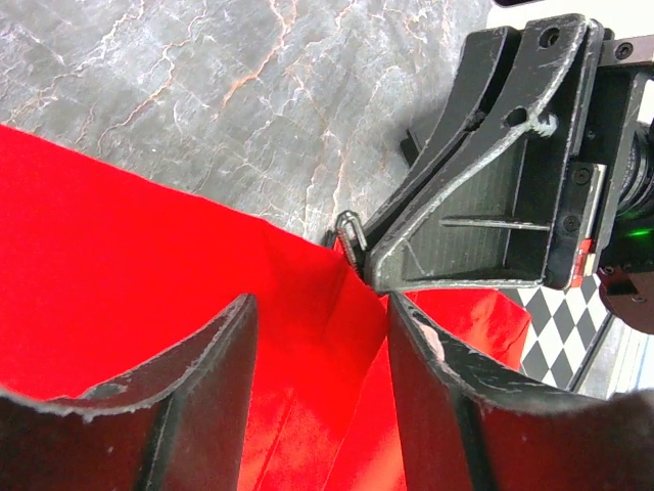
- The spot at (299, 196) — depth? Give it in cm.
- 29 centimetres.
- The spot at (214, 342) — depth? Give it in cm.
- 10 centimetres.
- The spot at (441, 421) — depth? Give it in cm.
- 8 centimetres.
